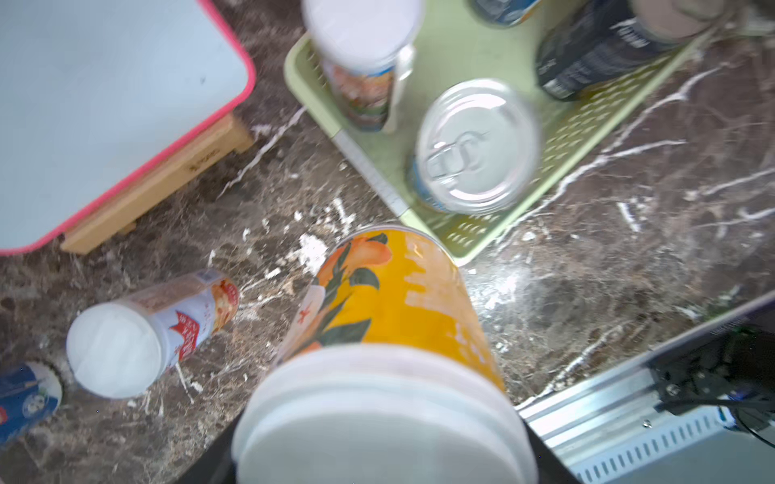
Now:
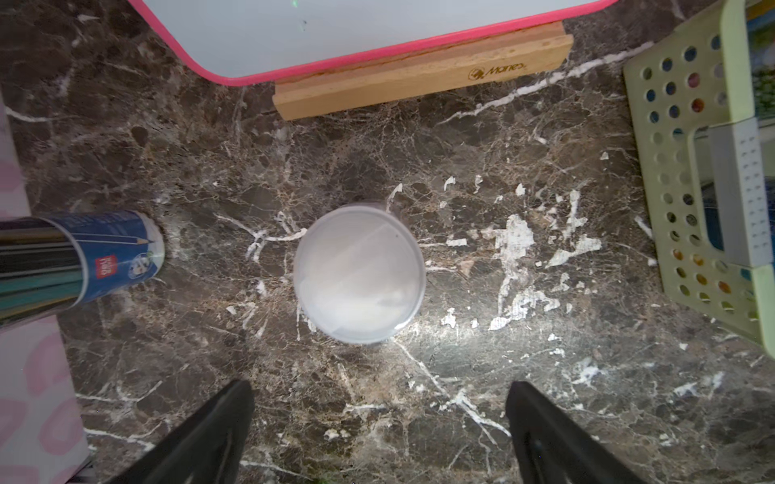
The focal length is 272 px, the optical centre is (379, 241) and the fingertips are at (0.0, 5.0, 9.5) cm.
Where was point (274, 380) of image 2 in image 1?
[189, 444]
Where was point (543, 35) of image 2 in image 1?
[217, 129]
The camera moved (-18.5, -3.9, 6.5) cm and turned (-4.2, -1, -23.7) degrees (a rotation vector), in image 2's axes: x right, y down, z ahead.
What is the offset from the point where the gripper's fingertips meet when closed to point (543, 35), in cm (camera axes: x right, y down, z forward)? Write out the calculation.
Match in image 1: (217, 129)
Lens distortion: small
Corrected for the turn = (217, 129) rotated by (4.2, 1, 23.7) degrees = (281, 49)
Disparity in x = 281 − 543 = -262 px
Pixels from centre = 281 − 379 = -98 px
Depth = (focal length × move right − pixels from centre × move ahead) ÷ disparity = (272 × (-18.5) − (-98) × 6.5) ÷ (-262) = (-5032 − (-637)) ÷ (-262) = -4395 ÷ (-262) = 16.8 cm
Right of the camera ≈ 10.2 cm
Down from the camera ≈ -12.0 cm
Offset = (right, down, depth) − fingertips = (10.2, -12.0, 16.8) − (0.0, 5.0, 9.5) = (10.2, -17.0, 7.3) cm
Would the fingertips close on that exact spot? no
